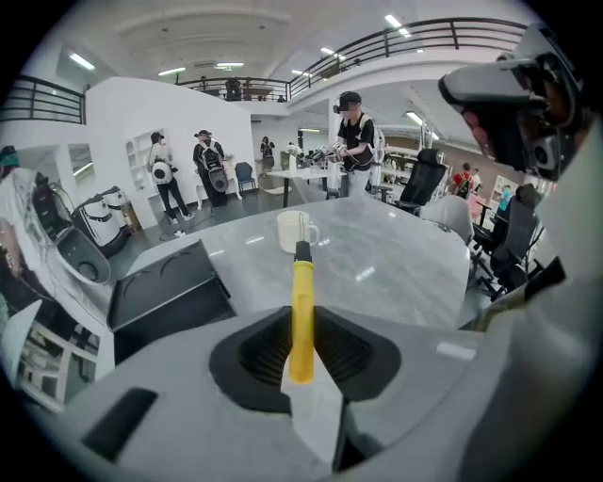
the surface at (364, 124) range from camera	105.5 cm
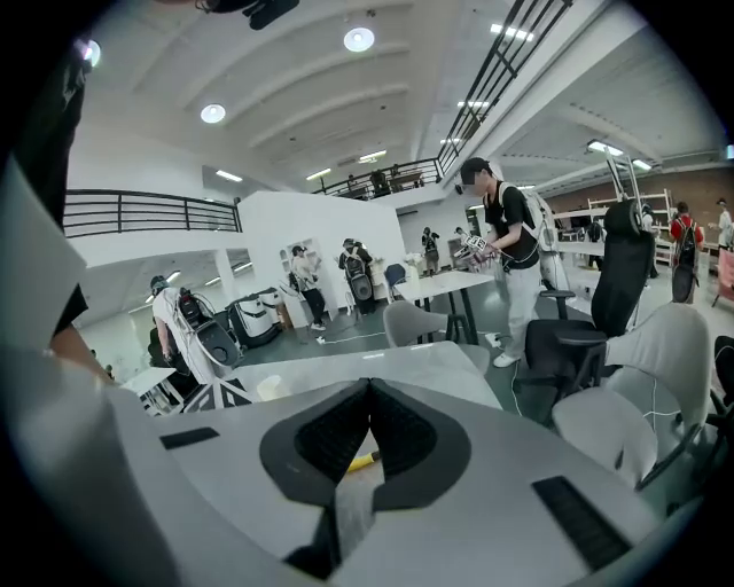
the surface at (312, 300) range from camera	381.3 cm
